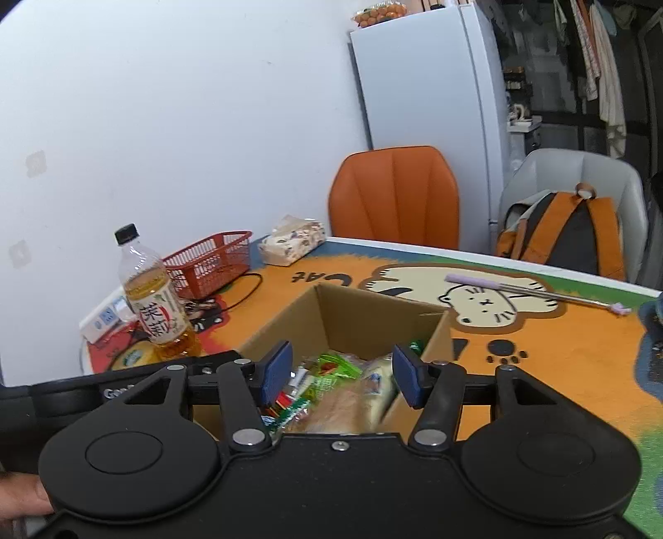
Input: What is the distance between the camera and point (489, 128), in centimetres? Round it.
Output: Roughly 90 cm.
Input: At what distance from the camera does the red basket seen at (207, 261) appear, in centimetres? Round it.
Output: Roughly 58 cm.
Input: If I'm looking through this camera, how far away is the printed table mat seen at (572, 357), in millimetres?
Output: Roughly 284 mm.
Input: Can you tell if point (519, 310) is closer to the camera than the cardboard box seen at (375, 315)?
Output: No.
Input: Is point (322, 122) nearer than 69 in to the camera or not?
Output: Yes.
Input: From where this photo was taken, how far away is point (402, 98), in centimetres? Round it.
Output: Roughly 103 cm.
